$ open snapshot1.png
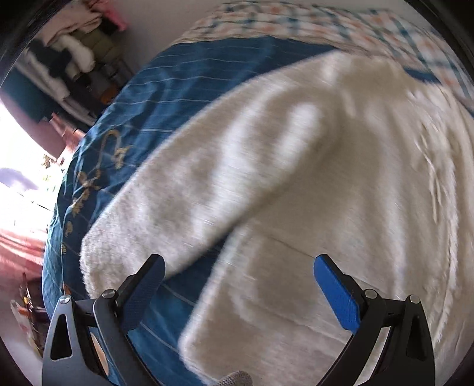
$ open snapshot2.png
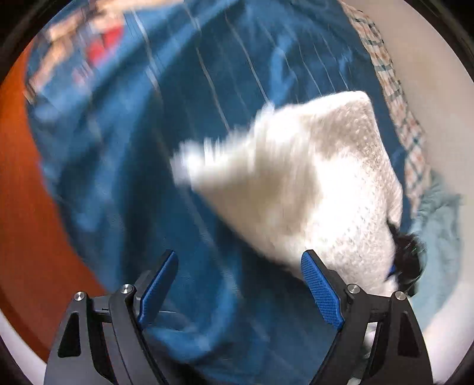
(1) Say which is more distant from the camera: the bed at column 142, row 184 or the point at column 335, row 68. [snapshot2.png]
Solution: My answer is the point at column 335, row 68.
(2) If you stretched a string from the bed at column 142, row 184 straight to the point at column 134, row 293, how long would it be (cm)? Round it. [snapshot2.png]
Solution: About 10 centimetres apart.
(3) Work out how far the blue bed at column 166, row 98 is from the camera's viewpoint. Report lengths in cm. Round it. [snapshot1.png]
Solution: Estimated at 27 centimetres.
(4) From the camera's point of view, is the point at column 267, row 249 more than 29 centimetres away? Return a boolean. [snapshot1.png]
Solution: False
